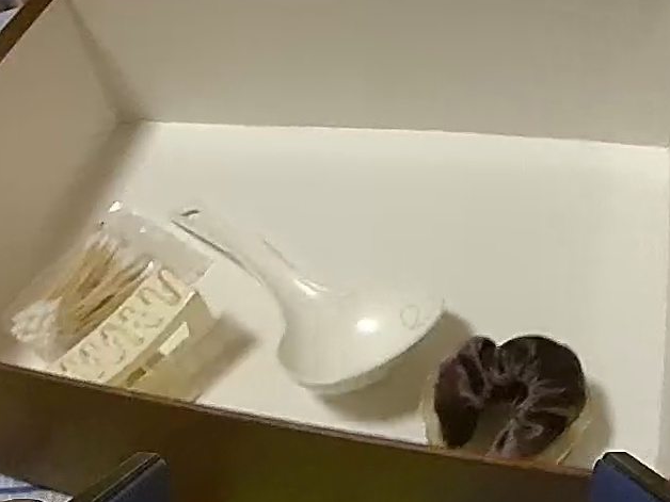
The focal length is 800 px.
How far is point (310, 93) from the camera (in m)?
0.43
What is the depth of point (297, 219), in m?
0.41
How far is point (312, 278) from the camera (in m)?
0.38
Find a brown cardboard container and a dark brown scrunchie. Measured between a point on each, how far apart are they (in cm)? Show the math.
Brown cardboard container: pixel (490, 119), depth ≈ 41.6 cm
Dark brown scrunchie: pixel (531, 374), depth ≈ 29.2 cm
Difference in the image plane ≈ 11.9 cm
Depth difference = 41.6 - 29.2 = 12.4 cm
Distance = √(difference in the image plane² + depth difference²) = √(11.9² + 12.4²) = 17.2 cm
